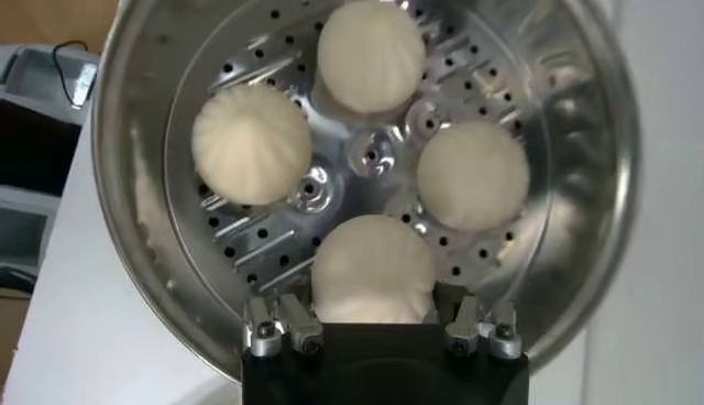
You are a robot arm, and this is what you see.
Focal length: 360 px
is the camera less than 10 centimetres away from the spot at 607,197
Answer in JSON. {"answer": false}
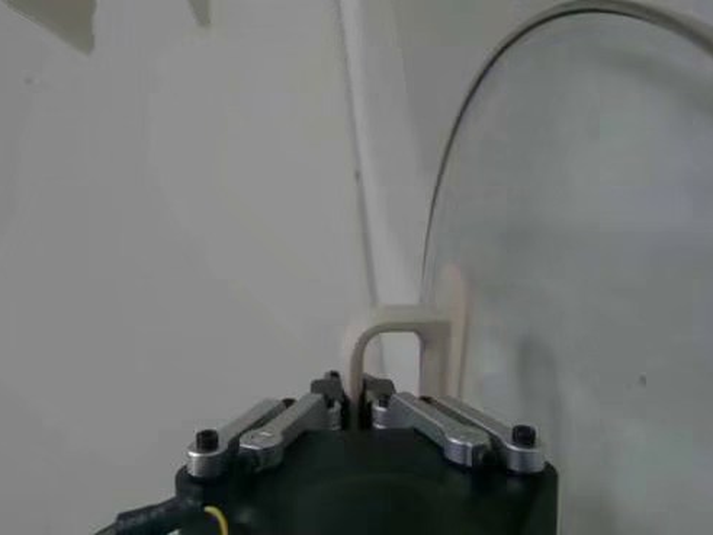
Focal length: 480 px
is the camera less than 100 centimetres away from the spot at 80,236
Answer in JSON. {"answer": true}
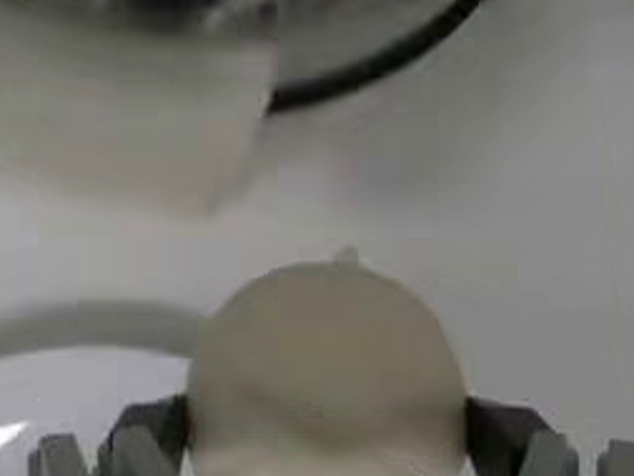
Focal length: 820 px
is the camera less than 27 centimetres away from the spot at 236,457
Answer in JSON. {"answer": true}
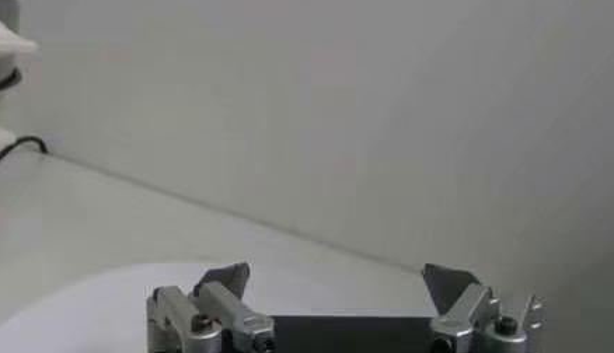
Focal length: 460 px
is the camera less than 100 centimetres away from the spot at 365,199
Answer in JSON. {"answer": true}
